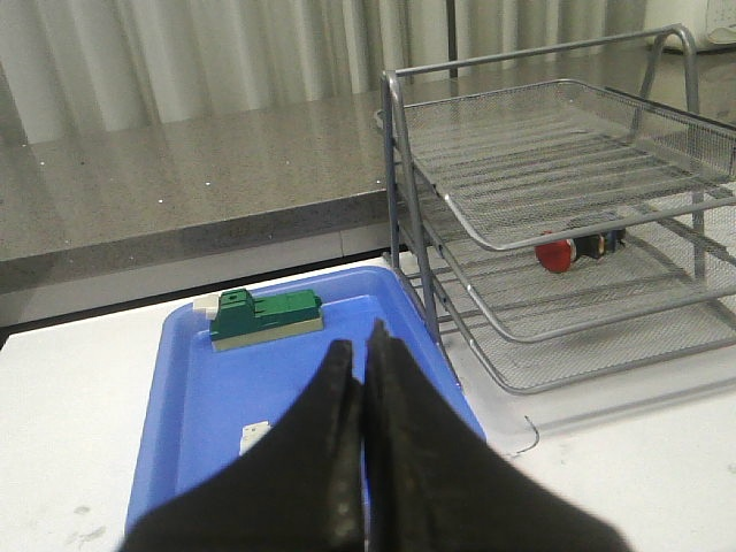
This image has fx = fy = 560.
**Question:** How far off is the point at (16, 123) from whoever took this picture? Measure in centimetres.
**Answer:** Approx. 115.5 cm.

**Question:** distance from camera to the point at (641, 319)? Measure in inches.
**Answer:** Approx. 22.0 in.

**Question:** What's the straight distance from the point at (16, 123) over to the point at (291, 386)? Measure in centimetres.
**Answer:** Approx. 97.2 cm.

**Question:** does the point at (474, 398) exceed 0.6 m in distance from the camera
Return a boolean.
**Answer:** False

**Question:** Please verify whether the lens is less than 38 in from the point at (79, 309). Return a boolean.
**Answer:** True

